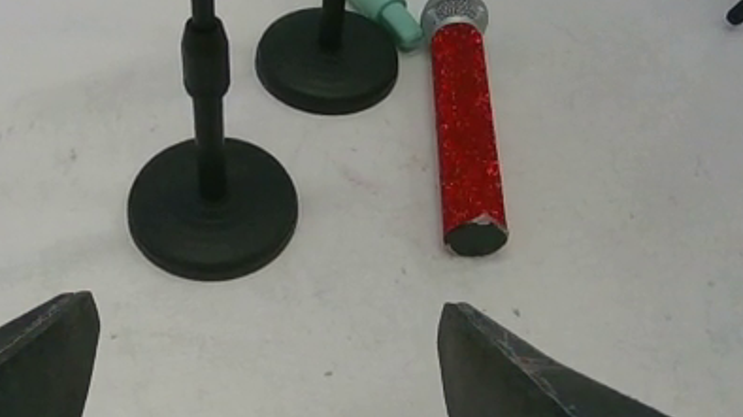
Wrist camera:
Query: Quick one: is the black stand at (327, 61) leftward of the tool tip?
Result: nope
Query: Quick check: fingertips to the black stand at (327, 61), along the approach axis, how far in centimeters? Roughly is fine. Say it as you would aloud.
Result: thirty-six centimetres
